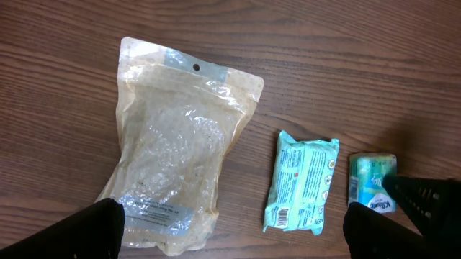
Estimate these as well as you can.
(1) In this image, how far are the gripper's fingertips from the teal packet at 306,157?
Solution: 7.9 inches, roughly.
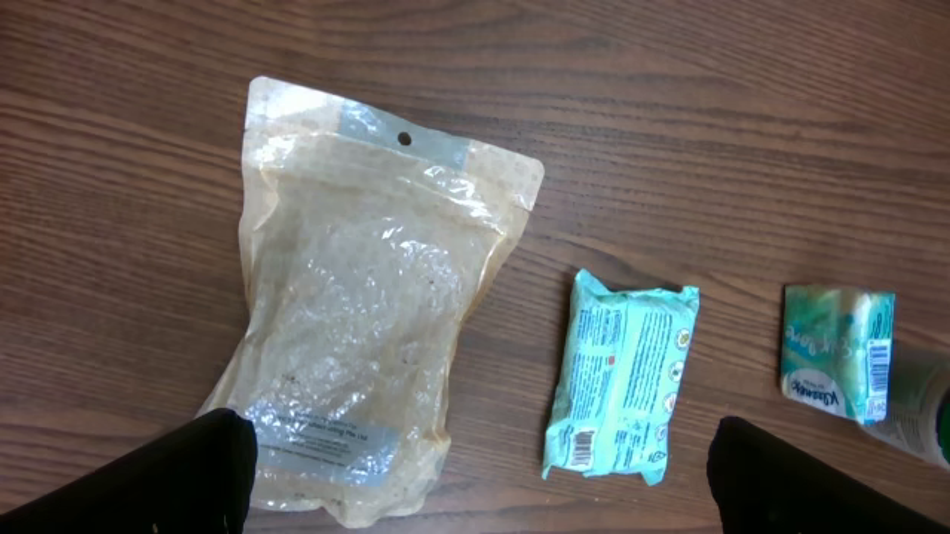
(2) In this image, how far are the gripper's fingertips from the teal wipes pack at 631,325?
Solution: 7.9 inches, roughly.
